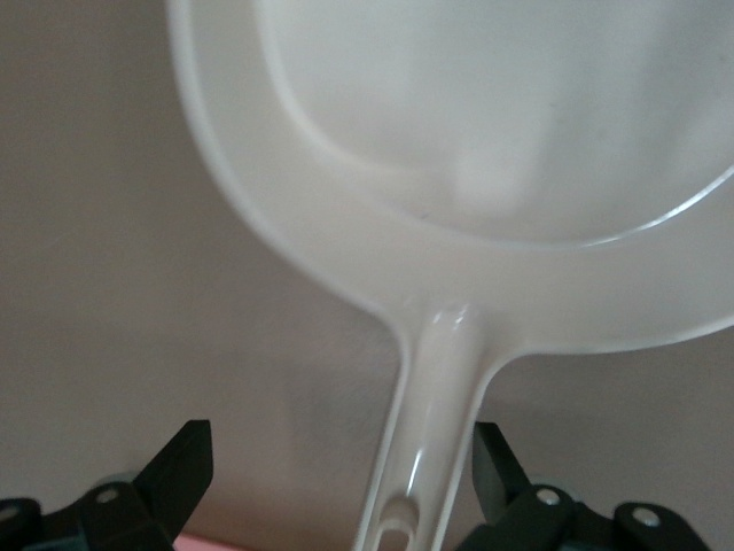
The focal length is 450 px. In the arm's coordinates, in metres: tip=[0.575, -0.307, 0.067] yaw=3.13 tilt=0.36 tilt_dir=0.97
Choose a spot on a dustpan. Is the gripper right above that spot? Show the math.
Dustpan: pixel (481, 149)
Going straight down, the gripper lands at: (378, 348)
Error right in the picture ≈ 0.045 m
Error up in the picture ≈ 0.099 m
Picture right, in the arm's axes = (cos(yaw), sin(yaw)) = (cos(3.13), sin(3.13)) = (-1.000, 0.012)
Picture up, in the arm's axes = (-sin(yaw), cos(yaw)) = (-0.012, -1.000)
Move = error right · picture right + error up · picture up = 0.045 · (-1.000, 0.012) + 0.099 · (-0.012, -1.000) = (-0.046, -0.098) m
Target = tip + move = (0.575, -0.307) + (-0.046, -0.098) = (0.529, -0.405) m
Length of the move = √((-0.046)² + (-0.098)²) = 0.108 m
Lined up (within 0.02 m)? 0.108 ≥ 0.02, so no
